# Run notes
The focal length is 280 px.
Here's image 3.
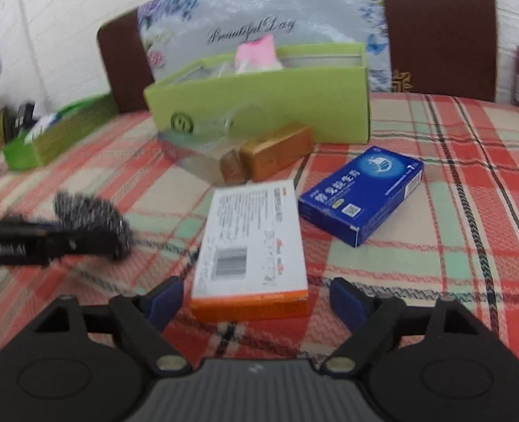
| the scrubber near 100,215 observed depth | 19 centimetres |
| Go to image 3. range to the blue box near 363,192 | 20 centimetres |
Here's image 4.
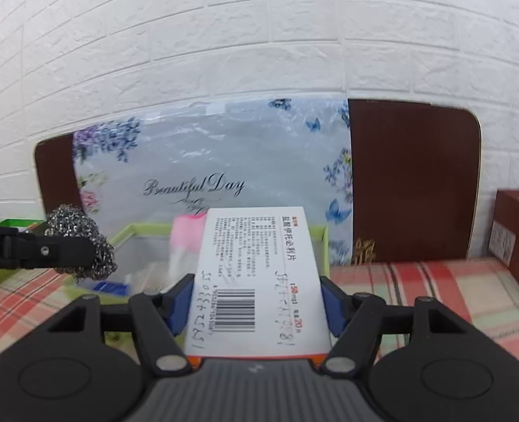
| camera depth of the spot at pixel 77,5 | 38 centimetres |
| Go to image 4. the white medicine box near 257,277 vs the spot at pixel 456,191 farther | the spot at pixel 456,191 |
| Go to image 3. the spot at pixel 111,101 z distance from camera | 64 centimetres |
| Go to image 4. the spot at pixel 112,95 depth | 43 centimetres |
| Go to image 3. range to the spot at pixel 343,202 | 20 centimetres |
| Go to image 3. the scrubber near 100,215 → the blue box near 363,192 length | 20 centimetres |
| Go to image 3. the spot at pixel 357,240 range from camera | 18 centimetres |
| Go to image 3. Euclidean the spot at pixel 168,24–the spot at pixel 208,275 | 54 centimetres |
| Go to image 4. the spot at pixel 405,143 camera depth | 36 centimetres |
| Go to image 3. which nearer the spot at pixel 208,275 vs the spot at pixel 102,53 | the spot at pixel 208,275 |
